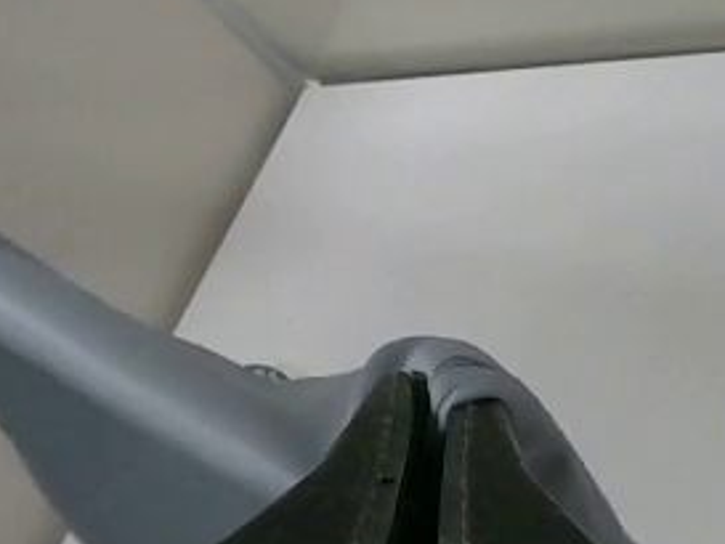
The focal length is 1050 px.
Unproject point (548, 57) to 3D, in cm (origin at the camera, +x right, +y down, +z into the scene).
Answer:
(16.9, -19.5, 93.4)

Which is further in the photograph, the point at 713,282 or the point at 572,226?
the point at 572,226

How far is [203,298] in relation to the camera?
3.473ft

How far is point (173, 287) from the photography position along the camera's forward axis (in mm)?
1094

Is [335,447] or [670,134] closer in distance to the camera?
[335,447]

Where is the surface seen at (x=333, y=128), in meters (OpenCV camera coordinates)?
(-0.028, -0.148, 1.084)

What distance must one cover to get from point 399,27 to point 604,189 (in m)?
0.30

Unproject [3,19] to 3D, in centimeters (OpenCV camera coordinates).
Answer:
(-31.3, -22.2, 95.2)

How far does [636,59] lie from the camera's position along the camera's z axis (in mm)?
863

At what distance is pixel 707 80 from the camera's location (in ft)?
2.62

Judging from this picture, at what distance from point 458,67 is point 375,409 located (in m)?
0.92

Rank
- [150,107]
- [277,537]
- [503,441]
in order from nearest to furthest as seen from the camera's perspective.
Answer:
[277,537] < [503,441] < [150,107]

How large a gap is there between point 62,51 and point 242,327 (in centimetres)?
30.4

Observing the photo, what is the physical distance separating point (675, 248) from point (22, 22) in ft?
2.00

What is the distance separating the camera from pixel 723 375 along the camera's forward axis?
0.65 meters

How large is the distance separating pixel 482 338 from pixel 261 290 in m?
0.28

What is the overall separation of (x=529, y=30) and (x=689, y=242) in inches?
11.09

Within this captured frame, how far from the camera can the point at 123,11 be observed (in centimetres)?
103.6

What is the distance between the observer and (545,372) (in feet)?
2.44

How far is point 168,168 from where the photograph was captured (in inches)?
42.60

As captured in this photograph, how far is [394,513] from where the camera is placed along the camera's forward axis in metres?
0.10

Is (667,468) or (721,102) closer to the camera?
(667,468)

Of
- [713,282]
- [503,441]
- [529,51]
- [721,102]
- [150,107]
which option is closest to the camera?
[503,441]
